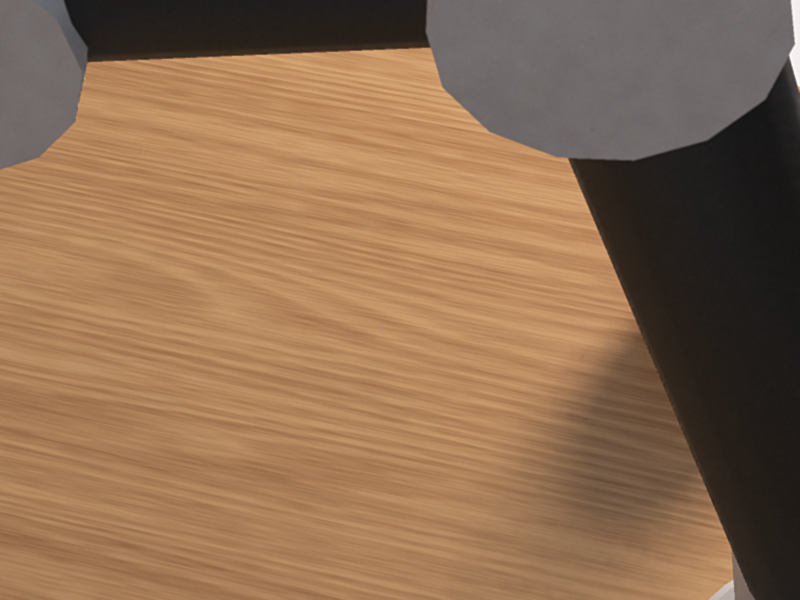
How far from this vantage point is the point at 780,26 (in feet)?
1.46

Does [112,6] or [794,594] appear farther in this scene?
[794,594]

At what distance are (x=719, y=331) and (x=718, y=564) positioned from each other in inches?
12.50

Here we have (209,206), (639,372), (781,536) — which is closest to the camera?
(781,536)

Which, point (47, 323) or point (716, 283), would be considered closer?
point (716, 283)

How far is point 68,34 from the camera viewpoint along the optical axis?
19.53 inches

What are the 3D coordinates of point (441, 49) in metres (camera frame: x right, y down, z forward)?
(0.010, -0.058, 0.455)

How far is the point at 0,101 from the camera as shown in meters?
0.51

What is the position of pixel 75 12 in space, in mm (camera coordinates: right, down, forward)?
(-82, -72, 496)

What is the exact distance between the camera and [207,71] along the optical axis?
3.403ft

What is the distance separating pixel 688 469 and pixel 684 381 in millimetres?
302

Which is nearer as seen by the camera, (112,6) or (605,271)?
(112,6)

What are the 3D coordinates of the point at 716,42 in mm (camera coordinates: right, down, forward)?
(72, -59, 449)

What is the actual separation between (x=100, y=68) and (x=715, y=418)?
21.10 inches

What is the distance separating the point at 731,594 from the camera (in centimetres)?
80.2

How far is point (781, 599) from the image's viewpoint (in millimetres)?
678

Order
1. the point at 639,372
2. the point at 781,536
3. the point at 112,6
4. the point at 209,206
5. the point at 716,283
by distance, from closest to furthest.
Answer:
1. the point at 112,6
2. the point at 716,283
3. the point at 781,536
4. the point at 639,372
5. the point at 209,206

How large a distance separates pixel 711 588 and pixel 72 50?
0.45m

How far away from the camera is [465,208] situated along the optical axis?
0.98 meters

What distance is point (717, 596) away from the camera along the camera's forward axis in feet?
2.63

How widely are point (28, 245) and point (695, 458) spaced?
1.414 feet

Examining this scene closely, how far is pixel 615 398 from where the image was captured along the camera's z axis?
905 mm

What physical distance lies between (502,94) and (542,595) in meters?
0.42
